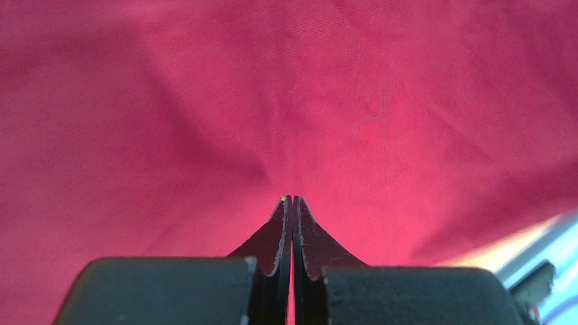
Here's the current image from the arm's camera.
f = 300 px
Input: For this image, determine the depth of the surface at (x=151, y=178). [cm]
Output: 14.4cm.
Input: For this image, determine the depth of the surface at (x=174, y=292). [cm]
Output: 3.1cm.
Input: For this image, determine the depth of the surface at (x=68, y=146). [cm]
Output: 12.7cm.
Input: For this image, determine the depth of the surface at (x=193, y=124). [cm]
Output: 14.2cm.
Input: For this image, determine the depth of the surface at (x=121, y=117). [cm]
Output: 13.0cm.
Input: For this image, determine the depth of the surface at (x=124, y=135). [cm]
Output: 13.3cm.
